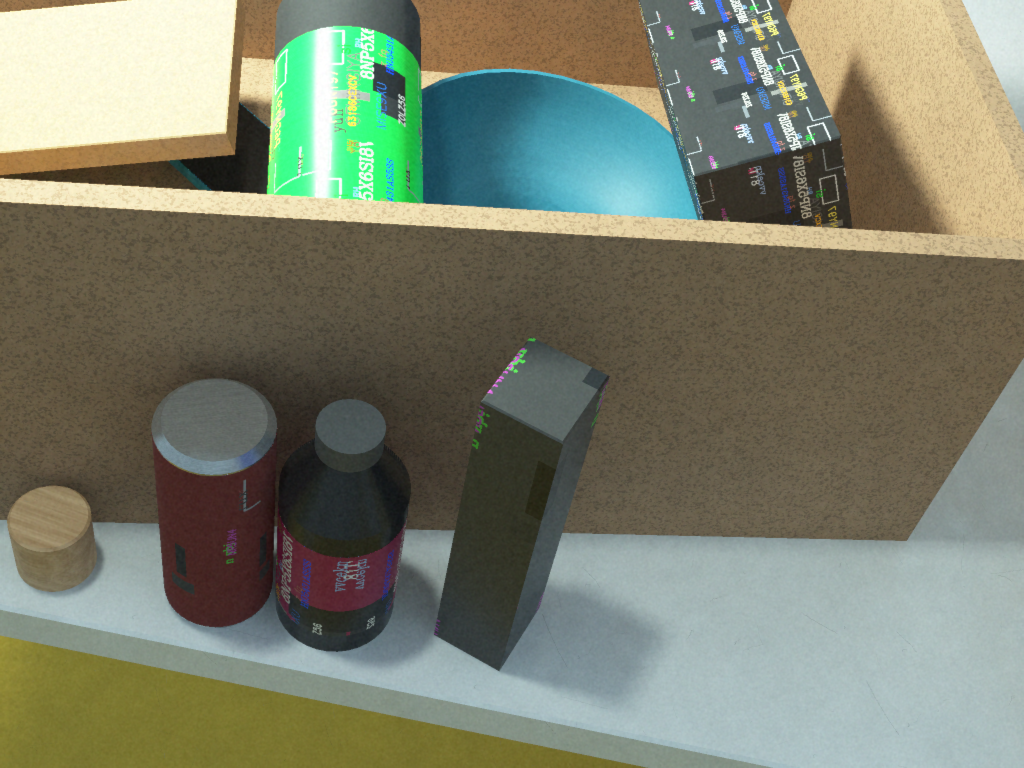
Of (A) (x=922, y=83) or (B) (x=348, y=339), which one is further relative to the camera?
(A) (x=922, y=83)

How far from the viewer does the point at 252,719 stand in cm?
163.9

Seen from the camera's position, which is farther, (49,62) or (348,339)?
(49,62)

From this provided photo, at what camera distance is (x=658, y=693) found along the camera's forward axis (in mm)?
700

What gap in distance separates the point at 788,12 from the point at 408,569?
0.496 metres

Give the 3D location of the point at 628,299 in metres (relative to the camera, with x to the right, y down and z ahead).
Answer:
(0.051, -0.037, 0.616)

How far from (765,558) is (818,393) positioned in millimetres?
125

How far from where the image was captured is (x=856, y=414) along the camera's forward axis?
0.691m

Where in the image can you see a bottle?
[340, 530]

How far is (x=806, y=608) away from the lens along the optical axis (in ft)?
2.445

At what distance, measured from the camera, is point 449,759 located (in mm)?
1643

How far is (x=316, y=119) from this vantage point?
26.26 inches

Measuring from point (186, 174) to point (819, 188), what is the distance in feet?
1.341

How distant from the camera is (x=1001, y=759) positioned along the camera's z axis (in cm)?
70.4

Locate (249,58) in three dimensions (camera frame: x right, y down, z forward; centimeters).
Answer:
(-18.2, -22.5, 97.0)

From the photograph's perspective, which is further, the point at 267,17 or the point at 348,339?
the point at 267,17

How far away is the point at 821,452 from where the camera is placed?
2.342 ft

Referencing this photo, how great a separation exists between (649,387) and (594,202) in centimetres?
20.2
